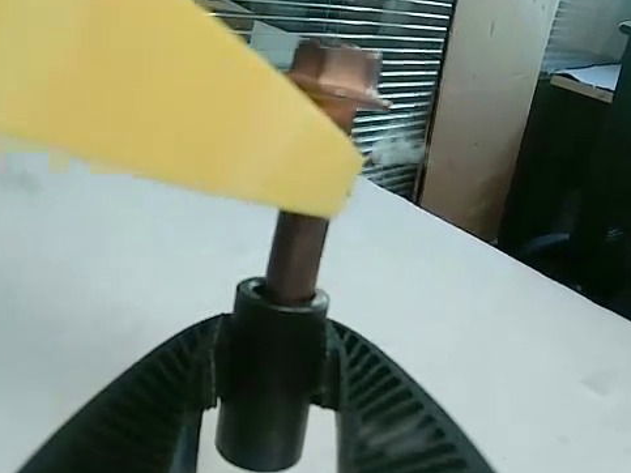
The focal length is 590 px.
**Am I right that the point at (397, 339) is closer to the camera than the point at (520, 186), or not? (Y/N)**
Y

**I'm checking: the point at (517, 201) further than 470 cm from the camera? (Y/N)**
N

**Between the point at (158, 451) and the point at (35, 177), which is at greater depth?**
The point at (35, 177) is more distant.

**Tell me the distance from the viewpoint to the point at (65, 348).**
About 30.3 cm.

**Give me the depth of the point at (515, 275).**
The point at (515, 275) sits about 48.7 cm away.

